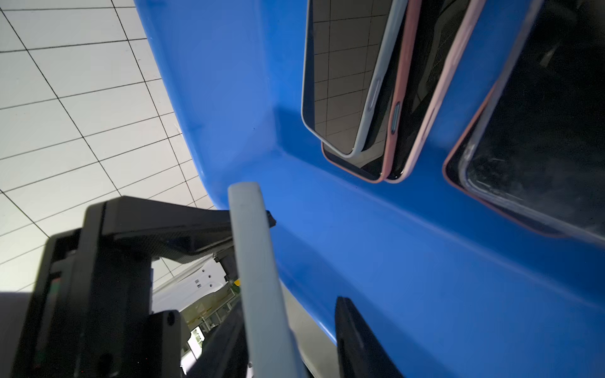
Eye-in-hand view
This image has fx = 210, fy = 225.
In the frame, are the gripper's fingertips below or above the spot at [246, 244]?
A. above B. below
B. below

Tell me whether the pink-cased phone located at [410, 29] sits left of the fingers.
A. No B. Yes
A. No

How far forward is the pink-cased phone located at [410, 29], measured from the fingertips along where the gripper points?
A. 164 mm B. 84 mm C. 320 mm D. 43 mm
B. 84 mm

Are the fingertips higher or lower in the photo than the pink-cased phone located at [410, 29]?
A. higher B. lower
B. lower

